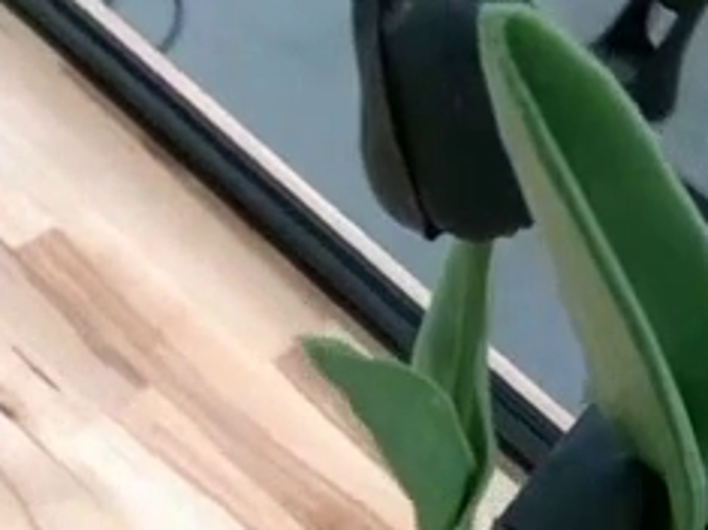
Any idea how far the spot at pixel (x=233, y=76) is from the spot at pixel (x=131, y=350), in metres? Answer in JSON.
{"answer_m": 1.58}
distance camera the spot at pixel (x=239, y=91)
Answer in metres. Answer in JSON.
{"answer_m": 1.97}
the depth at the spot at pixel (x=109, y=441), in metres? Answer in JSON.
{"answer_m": 0.44}
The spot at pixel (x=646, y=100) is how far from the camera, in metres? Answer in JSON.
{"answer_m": 2.16}
